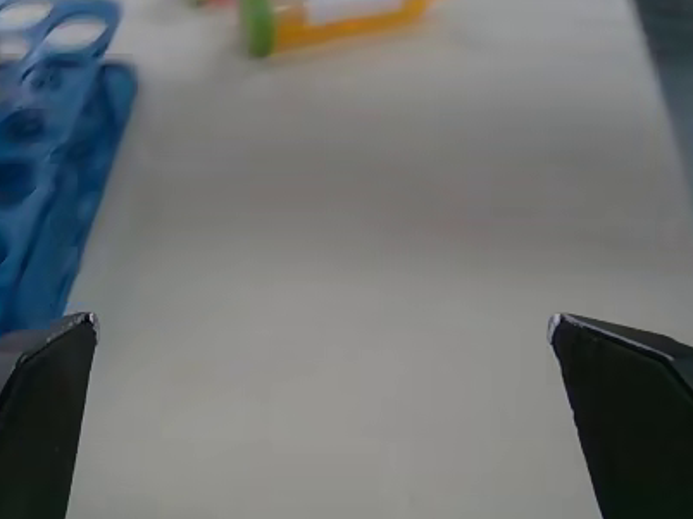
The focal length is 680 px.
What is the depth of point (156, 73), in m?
0.376
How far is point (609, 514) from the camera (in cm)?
8.8
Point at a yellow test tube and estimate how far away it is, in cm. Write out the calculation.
Location: (280, 21)
Edge pixels: (242, 22), (431, 4)
Size in pixels = √((431 - 242)² + (22 - 4)²) = 190 px
Physical size ≈ 10.8 cm
Depth = focal length × physical size / size in pixels = 680 × 10.8 / 190 = 38.7 cm
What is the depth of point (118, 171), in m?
0.329
